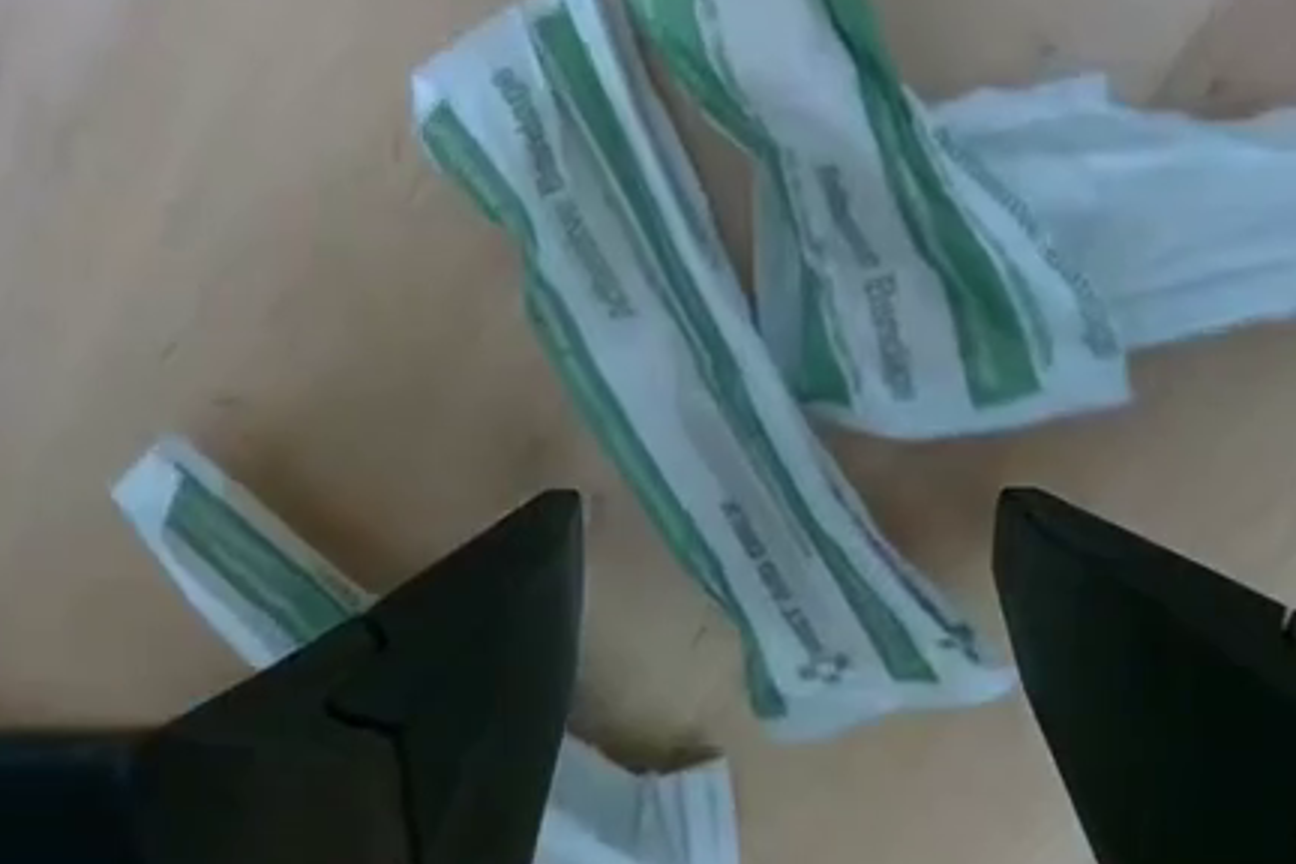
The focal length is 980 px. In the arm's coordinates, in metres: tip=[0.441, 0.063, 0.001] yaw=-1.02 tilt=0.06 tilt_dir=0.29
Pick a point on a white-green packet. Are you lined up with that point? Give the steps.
White-green packet: pixel (937, 331)
Where the gripper would land: (784, 520)
Error right in the picture ≈ 0.014 m
Error up in the picture ≈ 0.024 m
Picture right, in the arm's axes = (cos(yaw), sin(yaw)) = (cos(-1.02), sin(-1.02)) = (0.523, -0.852)
Picture up, in the arm's axes = (-sin(yaw), cos(yaw)) = (0.852, 0.523)
Move = error right × picture right + error up × picture up = 0.014 × (0.523, -0.852) + 0.024 × (0.852, 0.523) = (0.028, 0.001) m
Goal = tip + move = (0.441, 0.063) + (0.028, 0.001) = (0.469, 0.064) m
Distance to move = √(0.028² + 0.001²) = 0.028 m
Lined up (within 0.02 m)? 0.028 ≥ 0.02, so no
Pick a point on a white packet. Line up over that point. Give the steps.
White packet: pixel (550, 136)
Where the gripper would land: (784, 520)
Error right in the picture ≈ -0.024 m
Error up in the picture ≈ 0.043 m
Picture right, in the arm's axes = (cos(yaw), sin(yaw)) = (cos(-1.02), sin(-1.02)) = (0.523, -0.852)
Picture up, in the arm's axes = (-sin(yaw), cos(yaw)) = (0.852, 0.523)
Move = error right × picture right + error up × picture up = -0.024 × (0.523, -0.852) + 0.043 × (0.852, 0.523) = (0.024, 0.043) m
Goal = tip + move = (0.441, 0.063) + (0.024, 0.043) = (0.465, 0.106) m
Distance to move = √(0.024² + 0.043²) = 0.049 m
Already lined up (within 0.02 m)? 0.049 ≥ 0.02, so no
